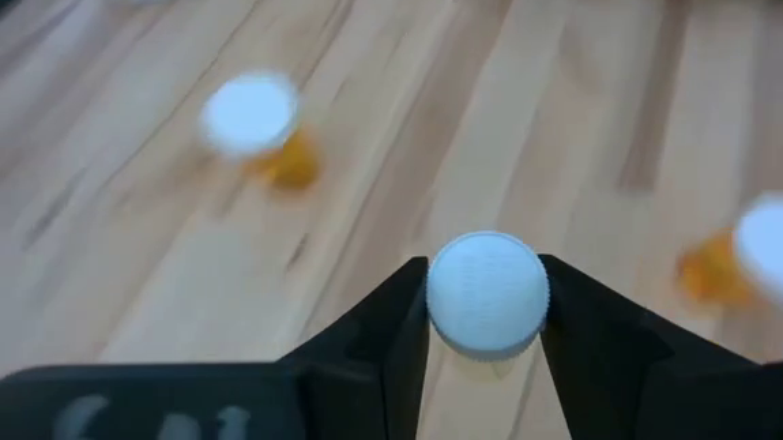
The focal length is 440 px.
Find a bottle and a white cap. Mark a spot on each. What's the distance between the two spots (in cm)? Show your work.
Bottle: pixel (770, 260), depth ≈ 19.4 cm
White cap: pixel (488, 292), depth ≈ 9.2 cm
Offset in the image plane ≈ 13.7 cm
Depth offset = 19.4 − 9.2 = 10.2 cm
Straight-line distance = √(offset in the image plane² + depth offset²) = √(13.7² + 10.2²) = 17.1 cm
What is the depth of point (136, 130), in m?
0.297
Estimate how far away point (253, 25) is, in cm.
33.3
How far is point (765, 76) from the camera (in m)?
0.316
